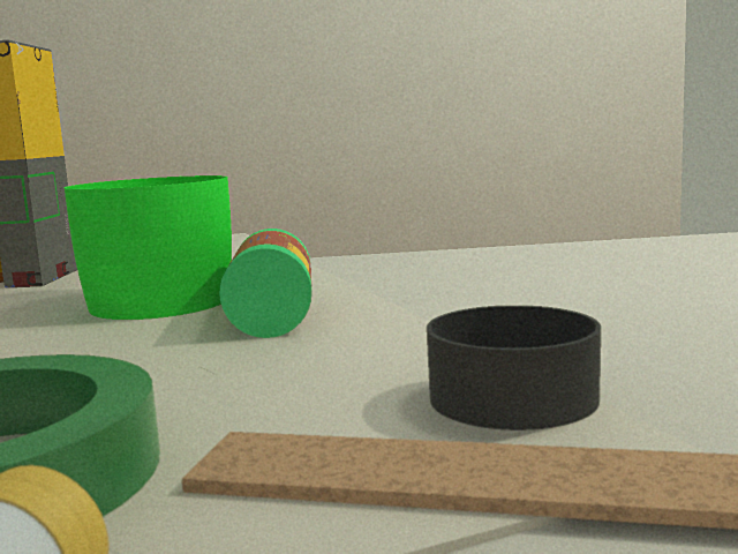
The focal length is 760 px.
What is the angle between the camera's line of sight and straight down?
79°.
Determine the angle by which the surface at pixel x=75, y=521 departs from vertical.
29°.
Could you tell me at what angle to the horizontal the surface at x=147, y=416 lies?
90°.
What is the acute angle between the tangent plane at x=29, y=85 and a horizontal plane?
90°.
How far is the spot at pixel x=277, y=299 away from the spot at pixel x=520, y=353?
0.163 m.
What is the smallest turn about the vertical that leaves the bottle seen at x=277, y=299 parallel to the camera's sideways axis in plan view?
85°.
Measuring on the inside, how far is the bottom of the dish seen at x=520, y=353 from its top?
0.022 m.
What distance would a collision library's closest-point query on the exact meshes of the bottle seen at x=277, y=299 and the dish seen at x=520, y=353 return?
0.099 m.
